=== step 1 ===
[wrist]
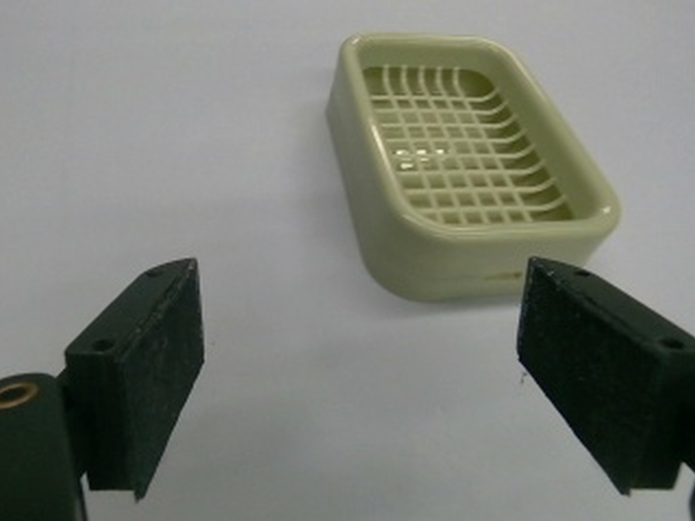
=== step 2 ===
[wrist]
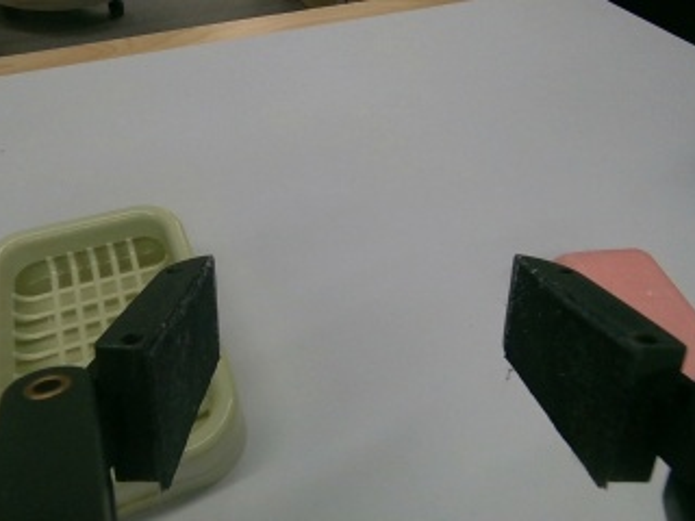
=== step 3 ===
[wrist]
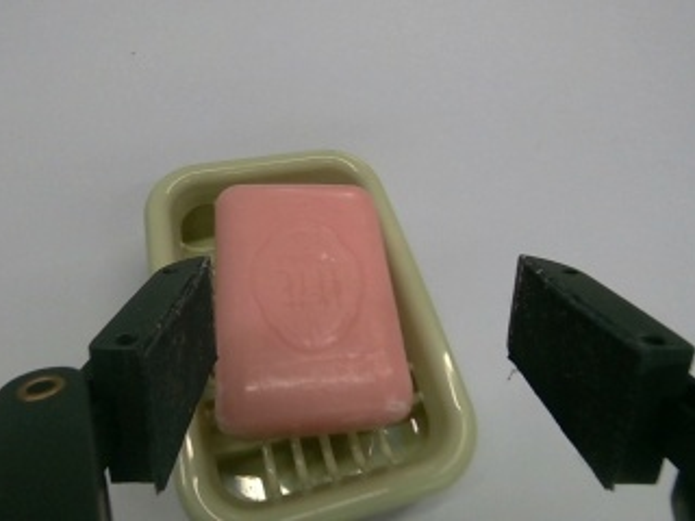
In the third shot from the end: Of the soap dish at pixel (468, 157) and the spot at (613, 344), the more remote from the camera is the soap dish at pixel (468, 157).
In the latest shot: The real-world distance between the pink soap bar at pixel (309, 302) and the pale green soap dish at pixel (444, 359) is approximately 5 cm.
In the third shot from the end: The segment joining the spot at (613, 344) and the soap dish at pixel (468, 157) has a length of 13 cm.
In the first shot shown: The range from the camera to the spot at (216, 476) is 12 cm.
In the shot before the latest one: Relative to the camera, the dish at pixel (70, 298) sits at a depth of 20 cm.
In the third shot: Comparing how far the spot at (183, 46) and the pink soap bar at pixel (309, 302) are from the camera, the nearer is the pink soap bar at pixel (309, 302).
